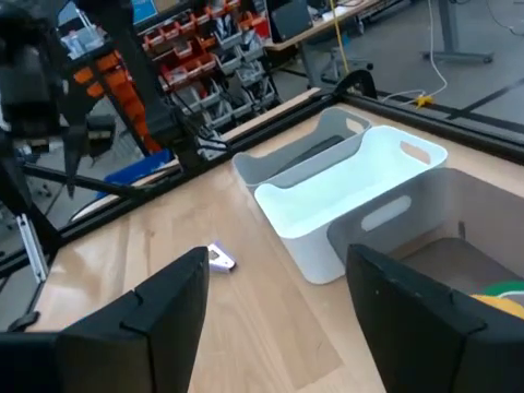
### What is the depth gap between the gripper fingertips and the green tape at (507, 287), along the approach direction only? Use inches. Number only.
5.4

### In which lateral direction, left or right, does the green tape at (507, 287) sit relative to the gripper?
right

